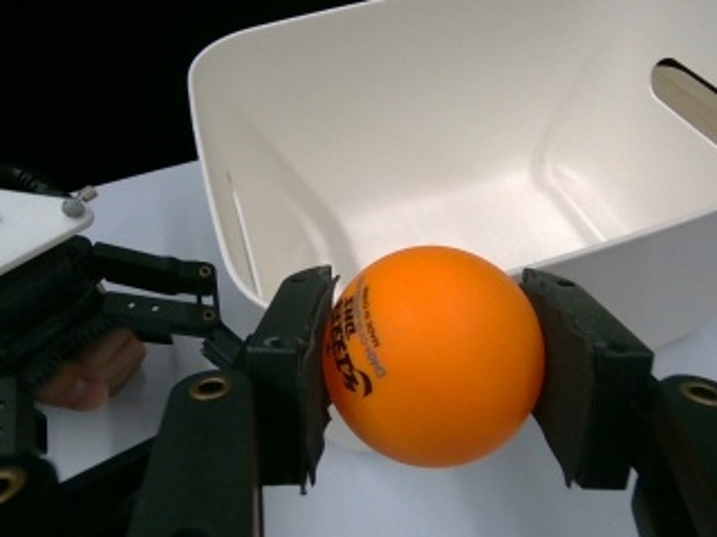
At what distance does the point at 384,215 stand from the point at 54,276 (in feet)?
0.697

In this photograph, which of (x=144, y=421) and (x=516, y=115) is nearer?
(x=144, y=421)

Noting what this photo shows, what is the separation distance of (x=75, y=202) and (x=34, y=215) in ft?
0.042

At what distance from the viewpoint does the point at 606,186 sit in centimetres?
33.0

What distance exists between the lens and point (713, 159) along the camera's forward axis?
25.5 cm

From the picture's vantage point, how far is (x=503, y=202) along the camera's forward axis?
35.5cm

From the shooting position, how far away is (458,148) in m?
0.338

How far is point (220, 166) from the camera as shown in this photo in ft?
0.705

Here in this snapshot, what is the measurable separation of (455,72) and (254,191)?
14.2 cm

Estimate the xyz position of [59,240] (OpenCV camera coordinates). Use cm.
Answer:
(-10.0, -0.9, 16.6)

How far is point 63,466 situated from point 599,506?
0.278 meters

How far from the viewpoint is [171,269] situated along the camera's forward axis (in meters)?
0.226

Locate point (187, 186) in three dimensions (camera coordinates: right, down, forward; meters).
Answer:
(-0.136, -0.065, 0.392)

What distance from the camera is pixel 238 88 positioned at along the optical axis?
10.00 inches

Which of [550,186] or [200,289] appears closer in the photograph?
[200,289]

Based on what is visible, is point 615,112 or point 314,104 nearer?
point 314,104

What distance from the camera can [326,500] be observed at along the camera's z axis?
0.807 feet
